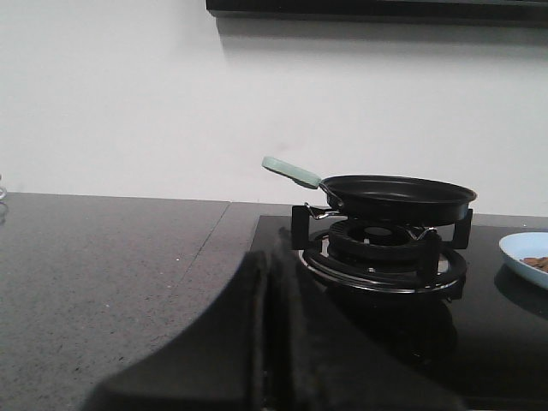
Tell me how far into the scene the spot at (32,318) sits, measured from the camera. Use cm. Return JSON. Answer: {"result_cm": 34.4}
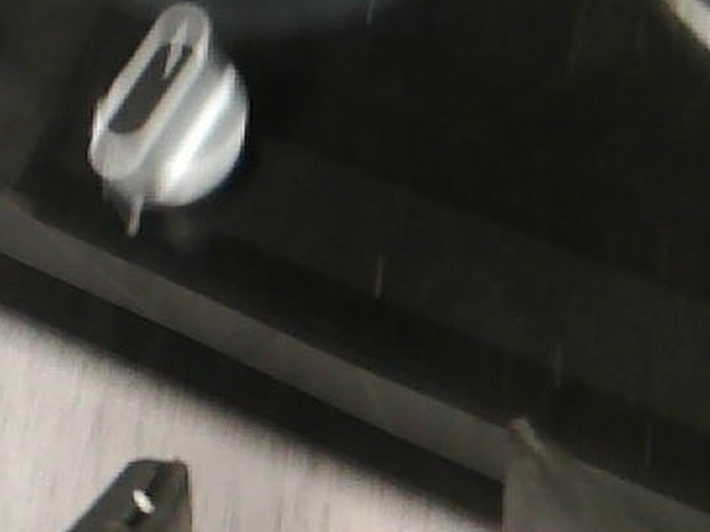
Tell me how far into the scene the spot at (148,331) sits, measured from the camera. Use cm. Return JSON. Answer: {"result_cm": 27.5}
